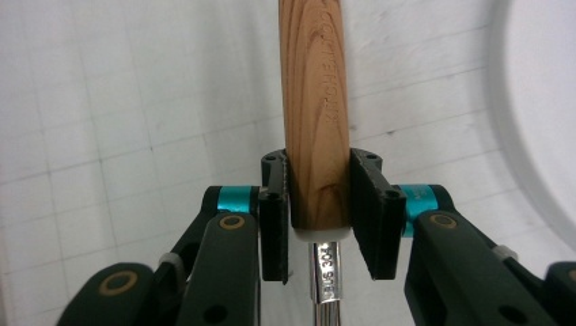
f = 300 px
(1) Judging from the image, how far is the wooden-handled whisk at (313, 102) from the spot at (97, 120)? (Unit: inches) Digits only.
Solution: 4.2
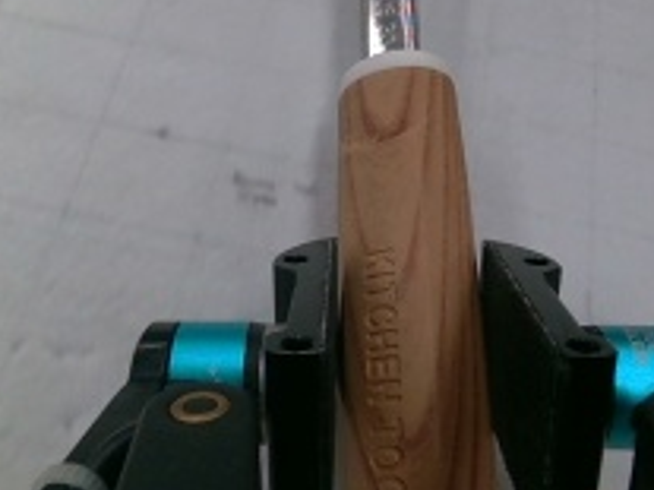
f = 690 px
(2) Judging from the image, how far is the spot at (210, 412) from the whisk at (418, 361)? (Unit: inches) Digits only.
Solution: 1.2
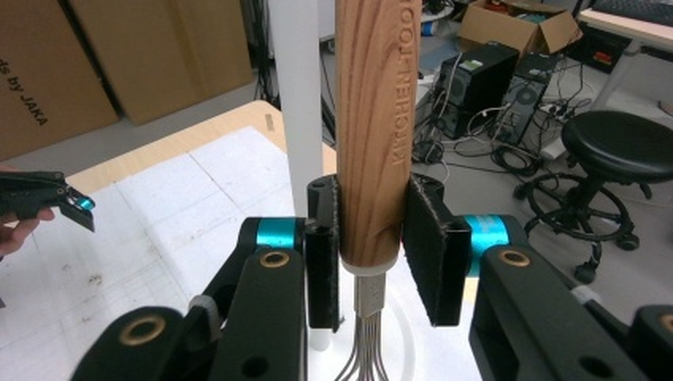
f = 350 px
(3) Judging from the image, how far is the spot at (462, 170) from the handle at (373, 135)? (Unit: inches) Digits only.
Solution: 63.4
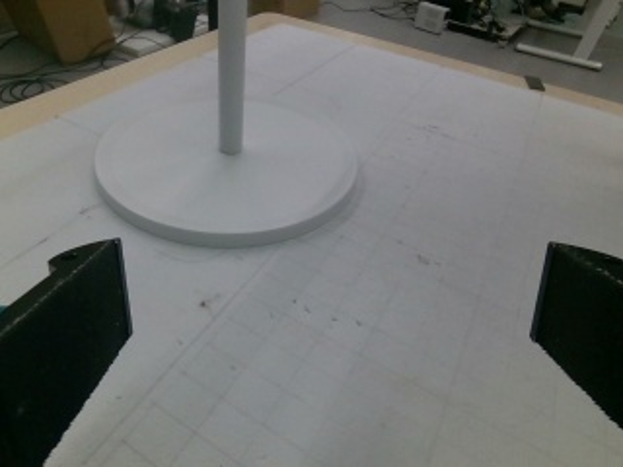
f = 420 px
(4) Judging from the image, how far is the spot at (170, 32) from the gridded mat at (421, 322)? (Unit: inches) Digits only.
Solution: 94.4
